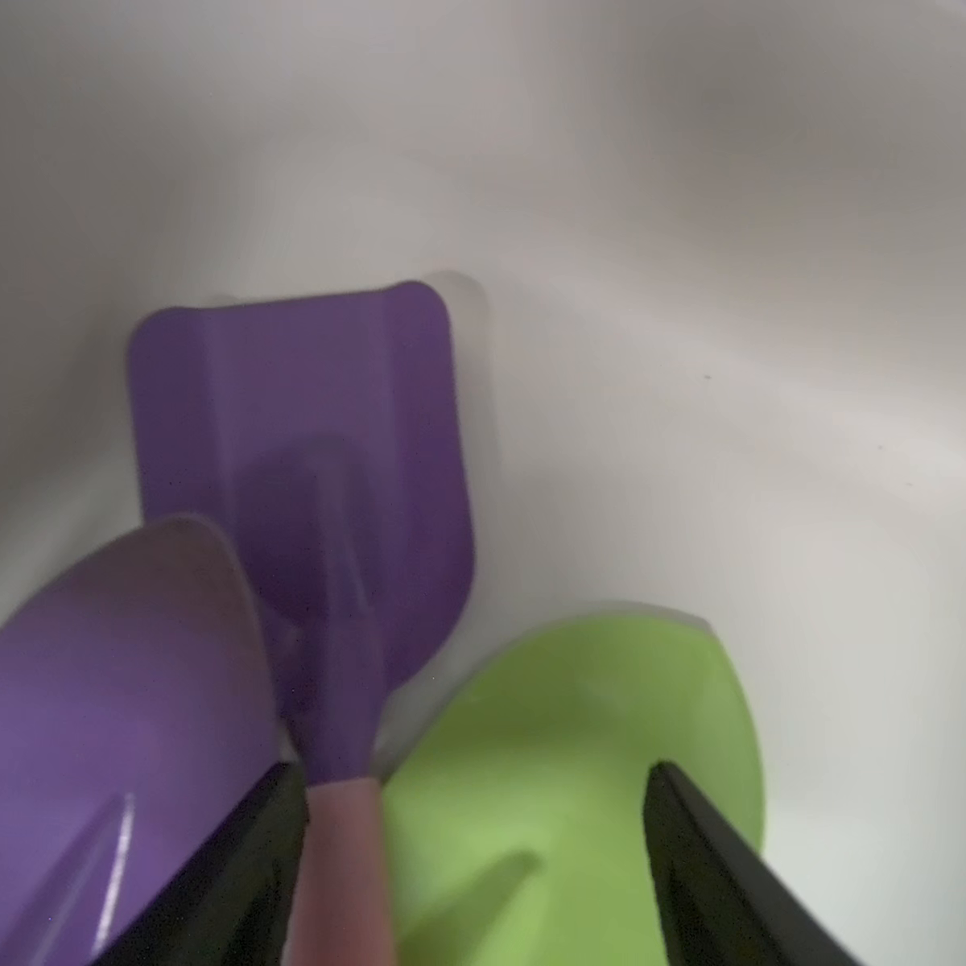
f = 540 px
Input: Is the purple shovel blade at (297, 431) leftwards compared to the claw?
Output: yes
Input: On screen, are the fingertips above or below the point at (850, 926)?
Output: above
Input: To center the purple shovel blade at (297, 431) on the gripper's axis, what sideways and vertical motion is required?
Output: 0.041 m left, then 0.040 m up
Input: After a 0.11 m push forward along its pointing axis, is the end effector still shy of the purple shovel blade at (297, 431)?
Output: no
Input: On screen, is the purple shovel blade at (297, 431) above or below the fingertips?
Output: above
